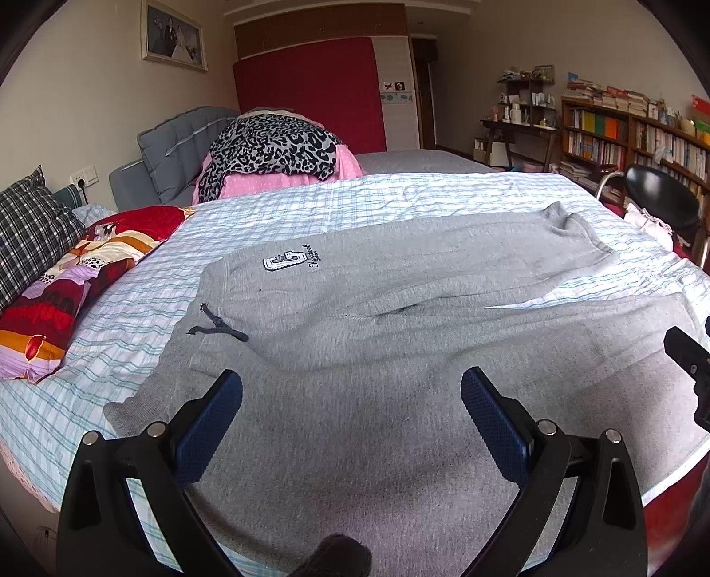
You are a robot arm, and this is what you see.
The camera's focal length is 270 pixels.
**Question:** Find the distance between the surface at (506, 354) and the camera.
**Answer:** 20.5 centimeters

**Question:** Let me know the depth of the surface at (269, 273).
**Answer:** 38.8 centimeters

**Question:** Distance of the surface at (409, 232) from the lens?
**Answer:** 45.9 centimeters

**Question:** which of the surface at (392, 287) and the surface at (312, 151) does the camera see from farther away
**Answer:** The surface at (312, 151)

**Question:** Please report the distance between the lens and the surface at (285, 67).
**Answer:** 255.1 centimeters

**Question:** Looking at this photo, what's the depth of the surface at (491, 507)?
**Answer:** 11.0 centimeters

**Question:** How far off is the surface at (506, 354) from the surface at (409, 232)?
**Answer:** 30.1 centimeters

